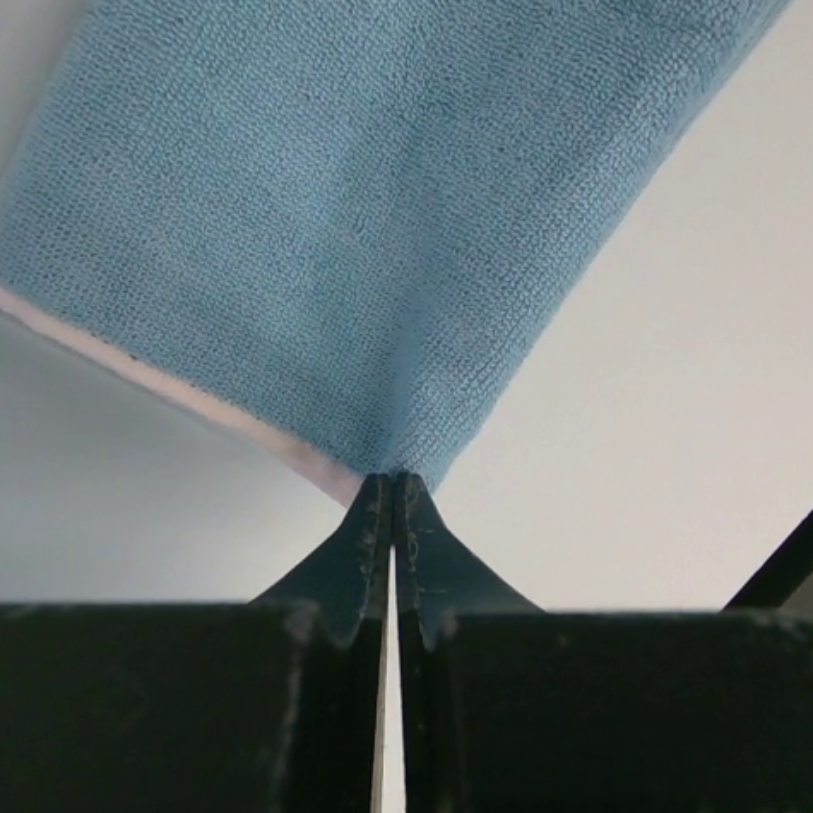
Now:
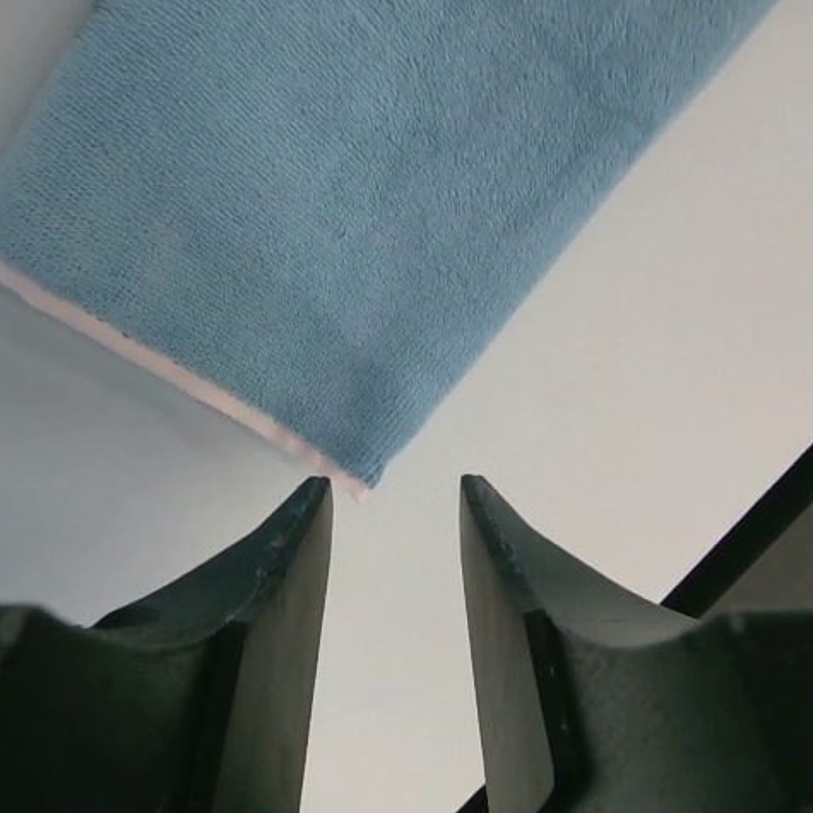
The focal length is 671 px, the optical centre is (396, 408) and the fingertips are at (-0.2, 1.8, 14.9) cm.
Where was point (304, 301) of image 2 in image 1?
[329, 307]
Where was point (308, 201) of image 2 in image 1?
[322, 194]
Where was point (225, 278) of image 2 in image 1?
[239, 287]
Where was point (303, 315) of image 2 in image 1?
[331, 323]
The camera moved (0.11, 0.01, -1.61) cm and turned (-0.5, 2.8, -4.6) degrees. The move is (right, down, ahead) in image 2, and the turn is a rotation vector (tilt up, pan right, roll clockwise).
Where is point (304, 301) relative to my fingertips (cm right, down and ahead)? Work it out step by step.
Same point in image 1: (329, 307)
Lens distortion: small
Without the rotation = (329, 307) rotated by (0.5, -2.8, 4.6) degrees = (304, 294)
Shift in y = 294 - 301 = -7 px, too small to triangulate
Depth ≈ 17.7 cm
Right of the camera = (x - centre x) * depth / focal length = (304 - 396) * 17.7 / 671 = -2.4 cm
Down from the camera = (y - centre y) * depth / focal length = (301 - 408) * 17.7 / 671 = -2.8 cm
Offset = (right, down, depth) - fingertips = (-2.4, -2.8, 17.7) - (-0.2, 1.8, 14.9) = (-2.2, -4.6, 2.8) cm
Is that point where the fingertips would close? no
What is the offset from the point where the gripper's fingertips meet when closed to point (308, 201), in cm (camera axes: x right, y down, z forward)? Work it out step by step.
Same point in image 1: (322, 194)
Lens distortion: small
Without the rotation = (322, 194) rotated by (0.5, -2.8, 4.6) degrees = (306, 180)
Shift in y = 180 - 201 = -21 px
Pixels from centre = 180 - 408 = -228 px
Depth = (focal length * move down - pixels from centre * move ahead) / shift = (671 * 0.01 - (-228) * (-1.61)) / (-21) = (6.71 - 367.08) / (-21) = -360.37 / (-21) = 17.2 cm
Right of the camera = (x - centre x) * depth / focal length = (308 - 396) * 17.2 / 671 = -2.3 cm
Down from the camera = (y - centre y) * depth / focal length = (201 - 408) * 17.2 / 671 = -5.3 cm
Offset = (right, down, depth) - fingertips = (-2.3, -5.3, 17.2) - (-0.2, 1.8, 14.9) = (-2.1, -7.1, 2.3) cm
Is that point where the fingertips would close? no
